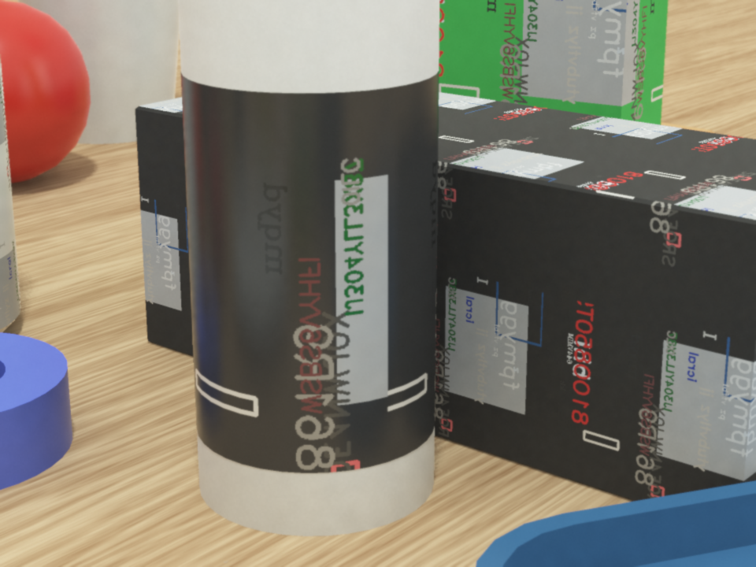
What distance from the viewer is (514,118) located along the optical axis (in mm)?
389

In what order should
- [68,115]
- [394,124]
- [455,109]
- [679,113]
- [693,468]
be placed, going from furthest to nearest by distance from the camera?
1. [679,113]
2. [68,115]
3. [455,109]
4. [693,468]
5. [394,124]

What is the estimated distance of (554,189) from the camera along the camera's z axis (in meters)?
0.322

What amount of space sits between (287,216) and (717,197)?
0.093 m

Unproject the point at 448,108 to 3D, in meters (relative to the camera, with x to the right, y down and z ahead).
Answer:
(0.019, -0.048, 0.402)

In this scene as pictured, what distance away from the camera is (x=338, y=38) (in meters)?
0.282

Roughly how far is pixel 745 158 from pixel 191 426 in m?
0.152

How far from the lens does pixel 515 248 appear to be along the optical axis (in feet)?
1.092

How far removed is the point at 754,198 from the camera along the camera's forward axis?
30.9 cm

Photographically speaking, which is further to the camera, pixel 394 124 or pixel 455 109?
pixel 455 109

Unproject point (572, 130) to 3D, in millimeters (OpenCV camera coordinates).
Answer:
(50, -39, 374)

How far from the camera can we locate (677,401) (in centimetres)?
31.5

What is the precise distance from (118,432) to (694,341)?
147 millimetres

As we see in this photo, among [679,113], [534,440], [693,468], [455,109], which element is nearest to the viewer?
[693,468]

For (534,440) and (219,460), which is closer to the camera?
(219,460)

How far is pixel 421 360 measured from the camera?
31.7 cm

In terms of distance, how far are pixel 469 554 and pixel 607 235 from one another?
0.245ft

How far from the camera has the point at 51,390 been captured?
344 millimetres

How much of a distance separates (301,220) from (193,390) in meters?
0.114

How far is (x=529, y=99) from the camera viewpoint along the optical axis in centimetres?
47.7

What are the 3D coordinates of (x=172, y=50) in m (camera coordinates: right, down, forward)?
(-0.097, -0.110, 0.687)

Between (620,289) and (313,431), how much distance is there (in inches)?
2.90
